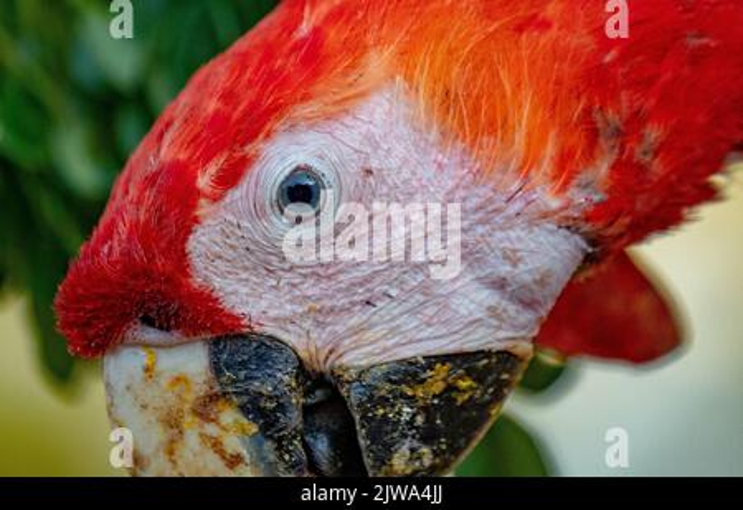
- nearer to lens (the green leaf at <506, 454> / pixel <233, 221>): pixel <233, 221>
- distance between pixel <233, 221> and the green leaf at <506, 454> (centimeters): 14.7
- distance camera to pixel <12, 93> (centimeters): 50.5
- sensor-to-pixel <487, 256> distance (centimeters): 45.3
